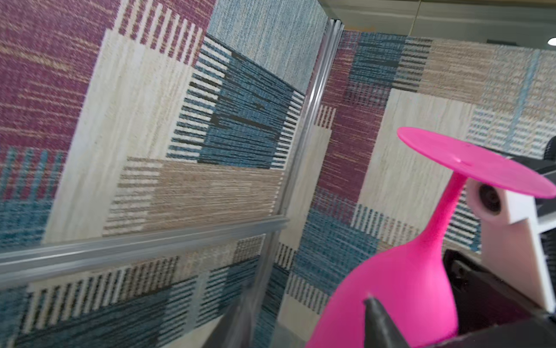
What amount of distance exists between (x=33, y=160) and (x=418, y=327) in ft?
1.457

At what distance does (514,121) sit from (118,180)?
780mm

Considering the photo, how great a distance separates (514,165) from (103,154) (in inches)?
18.99

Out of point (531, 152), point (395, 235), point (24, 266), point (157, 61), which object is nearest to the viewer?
point (24, 266)

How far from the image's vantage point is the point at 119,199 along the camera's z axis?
19.49 inches

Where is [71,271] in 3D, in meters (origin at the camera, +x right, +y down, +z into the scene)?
(-0.260, 0.113, 0.412)

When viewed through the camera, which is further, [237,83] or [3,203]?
[237,83]

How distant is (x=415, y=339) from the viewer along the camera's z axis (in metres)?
0.152

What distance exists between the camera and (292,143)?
33.65 inches

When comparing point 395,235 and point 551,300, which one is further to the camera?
point 395,235

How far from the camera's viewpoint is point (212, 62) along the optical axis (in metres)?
0.526

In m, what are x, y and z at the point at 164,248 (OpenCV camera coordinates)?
(-0.188, 0.115, 0.527)

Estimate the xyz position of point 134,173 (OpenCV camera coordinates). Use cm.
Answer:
(-22.7, -0.4, 49.6)

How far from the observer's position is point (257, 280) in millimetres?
938

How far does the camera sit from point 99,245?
0.443m

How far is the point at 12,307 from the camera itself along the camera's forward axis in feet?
1.435

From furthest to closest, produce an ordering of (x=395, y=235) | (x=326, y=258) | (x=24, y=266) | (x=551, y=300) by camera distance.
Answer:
(x=326, y=258), (x=395, y=235), (x=24, y=266), (x=551, y=300)

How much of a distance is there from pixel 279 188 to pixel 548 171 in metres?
0.739

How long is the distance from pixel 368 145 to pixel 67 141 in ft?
2.081

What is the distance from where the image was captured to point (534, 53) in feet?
1.810

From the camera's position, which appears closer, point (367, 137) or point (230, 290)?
point (367, 137)

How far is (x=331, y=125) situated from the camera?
0.837 meters

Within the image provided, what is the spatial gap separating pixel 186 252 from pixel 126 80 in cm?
37.1
